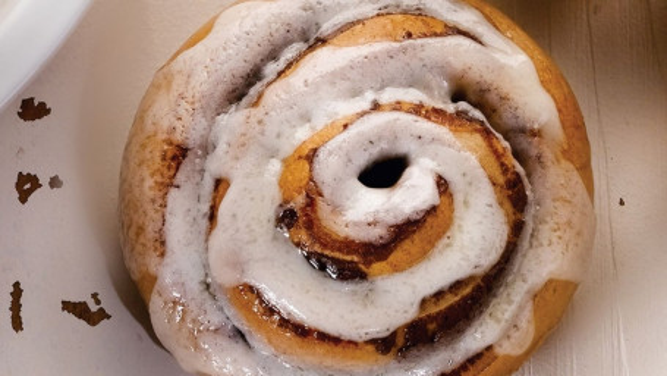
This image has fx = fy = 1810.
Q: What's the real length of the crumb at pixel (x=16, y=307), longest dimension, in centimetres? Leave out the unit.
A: 1.1
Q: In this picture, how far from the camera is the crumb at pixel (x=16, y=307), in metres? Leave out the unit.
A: 0.389
